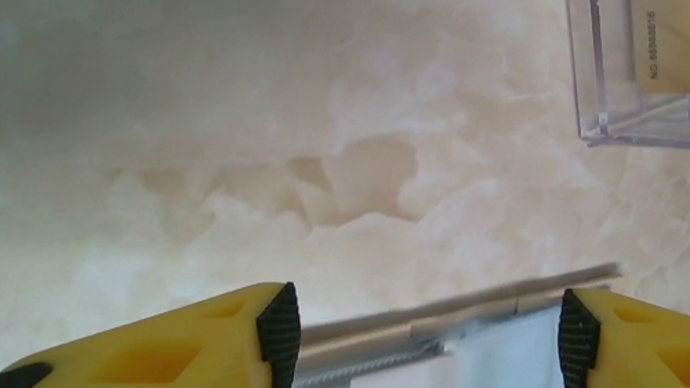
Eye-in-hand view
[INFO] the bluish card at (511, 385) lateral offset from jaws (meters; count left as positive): -0.029
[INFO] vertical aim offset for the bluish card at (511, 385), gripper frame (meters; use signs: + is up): -0.099
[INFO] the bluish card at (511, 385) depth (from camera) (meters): 0.192
